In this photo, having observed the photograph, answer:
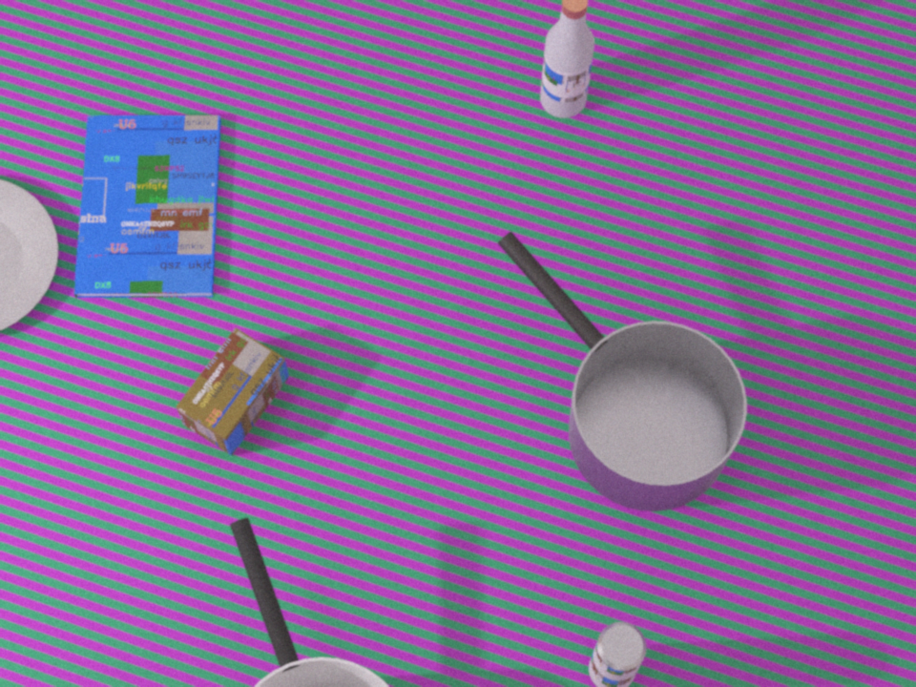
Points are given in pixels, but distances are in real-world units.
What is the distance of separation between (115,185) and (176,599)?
540 mm

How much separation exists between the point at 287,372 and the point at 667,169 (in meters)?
0.553

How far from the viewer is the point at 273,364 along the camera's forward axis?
7.027 feet

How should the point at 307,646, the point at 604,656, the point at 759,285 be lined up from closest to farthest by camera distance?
the point at 604,656
the point at 307,646
the point at 759,285

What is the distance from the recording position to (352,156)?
7.604ft

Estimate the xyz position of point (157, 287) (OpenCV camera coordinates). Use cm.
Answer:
(-37.0, -6.9, 223.5)

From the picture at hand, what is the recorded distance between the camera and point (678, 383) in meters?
2.203

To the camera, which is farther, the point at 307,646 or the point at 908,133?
the point at 908,133

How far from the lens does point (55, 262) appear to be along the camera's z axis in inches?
88.12

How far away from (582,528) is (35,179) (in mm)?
822

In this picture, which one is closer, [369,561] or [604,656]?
[604,656]

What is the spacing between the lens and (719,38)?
2385 millimetres

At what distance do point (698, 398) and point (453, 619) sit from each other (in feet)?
1.321

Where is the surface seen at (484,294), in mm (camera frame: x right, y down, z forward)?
(33, -61, 2249)

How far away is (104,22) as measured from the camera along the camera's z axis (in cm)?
238.8

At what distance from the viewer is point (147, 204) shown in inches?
89.64

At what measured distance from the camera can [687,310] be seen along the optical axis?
2.243 m
